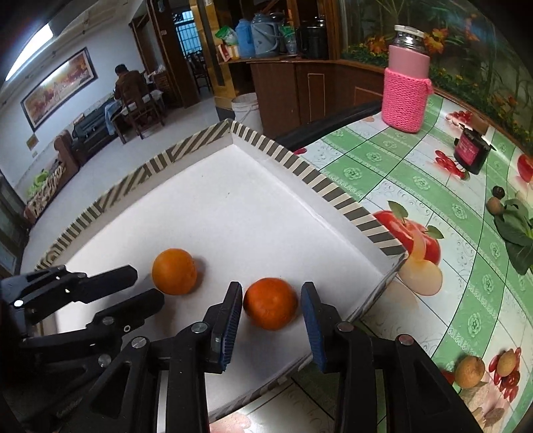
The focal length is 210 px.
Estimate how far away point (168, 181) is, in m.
0.21
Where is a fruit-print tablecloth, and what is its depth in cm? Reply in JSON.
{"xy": [416, 173], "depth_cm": 19.5}
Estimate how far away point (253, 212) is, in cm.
17.7
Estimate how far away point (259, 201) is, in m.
0.18
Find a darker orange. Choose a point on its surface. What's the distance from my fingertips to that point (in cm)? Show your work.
Where the fingertips would meet: pixel (269, 293), depth ≈ 12.9 cm
Darker orange: pixel (270, 303), depth ≈ 11.2 cm
Forward = object depth - fingertip depth = 11.2 - 12.9 = -1.7 cm
Right of the fingertips ≈ 0.1 cm
Down from the fingertips ≈ 0.1 cm
Straight-line distance = sqrt(forward^2 + right^2 + down^2) = sqrt((-1.7)^2 + 0.1^2 + 0.1^2) = 1.7 cm
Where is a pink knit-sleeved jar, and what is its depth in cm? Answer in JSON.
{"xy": [405, 97], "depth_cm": 20.3}
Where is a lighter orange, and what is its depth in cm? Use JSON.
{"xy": [174, 271], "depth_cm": 12.6}
